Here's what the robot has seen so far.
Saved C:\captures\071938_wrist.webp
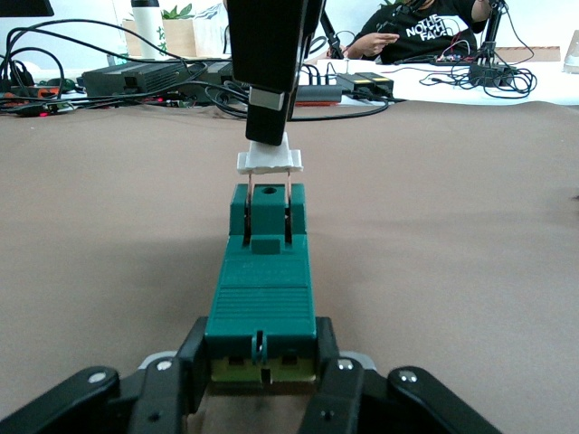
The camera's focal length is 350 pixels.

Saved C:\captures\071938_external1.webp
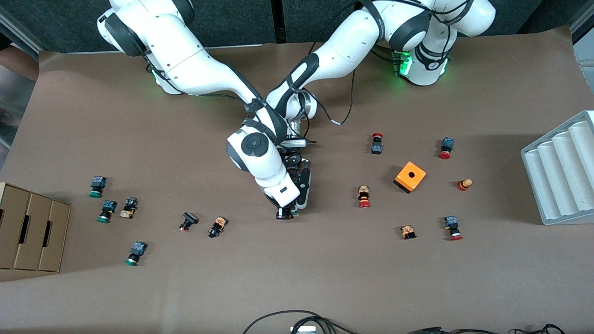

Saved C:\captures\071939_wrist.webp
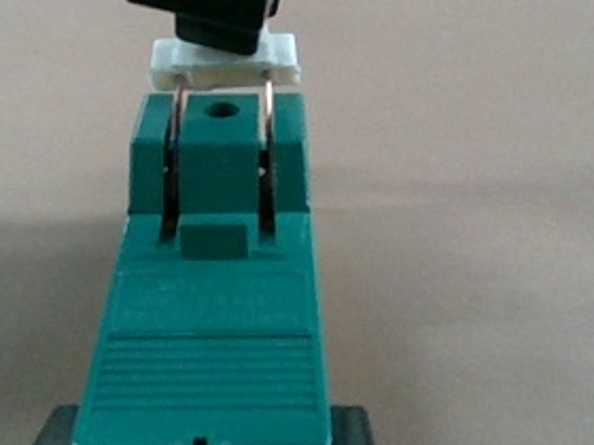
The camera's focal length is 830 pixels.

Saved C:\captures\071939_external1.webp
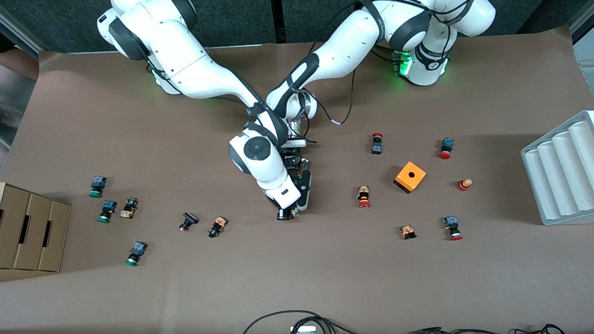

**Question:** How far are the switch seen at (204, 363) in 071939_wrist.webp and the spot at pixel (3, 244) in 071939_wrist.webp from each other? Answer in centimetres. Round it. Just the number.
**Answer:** 11

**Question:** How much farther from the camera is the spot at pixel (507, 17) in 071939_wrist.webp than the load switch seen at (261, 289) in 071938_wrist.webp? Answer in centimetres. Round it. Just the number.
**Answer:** 24

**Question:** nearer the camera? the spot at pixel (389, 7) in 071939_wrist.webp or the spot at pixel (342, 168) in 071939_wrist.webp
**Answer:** spot at pixel (342, 168) in 071939_wrist.webp

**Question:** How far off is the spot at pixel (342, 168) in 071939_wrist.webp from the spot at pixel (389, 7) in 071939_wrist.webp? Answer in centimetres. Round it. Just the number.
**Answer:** 17

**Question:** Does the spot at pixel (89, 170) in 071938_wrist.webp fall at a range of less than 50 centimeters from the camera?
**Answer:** yes

